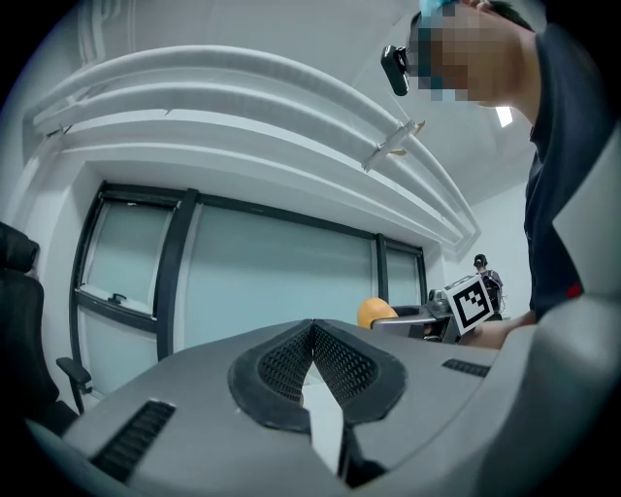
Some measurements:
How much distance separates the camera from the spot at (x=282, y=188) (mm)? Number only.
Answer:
869
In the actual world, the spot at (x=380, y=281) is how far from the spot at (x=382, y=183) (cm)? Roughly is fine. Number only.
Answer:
90
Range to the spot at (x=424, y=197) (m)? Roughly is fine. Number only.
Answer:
1.12
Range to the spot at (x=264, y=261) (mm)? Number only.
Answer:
1021
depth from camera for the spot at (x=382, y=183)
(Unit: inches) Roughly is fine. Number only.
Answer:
43
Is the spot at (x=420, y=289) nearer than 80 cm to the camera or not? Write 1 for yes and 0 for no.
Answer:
0
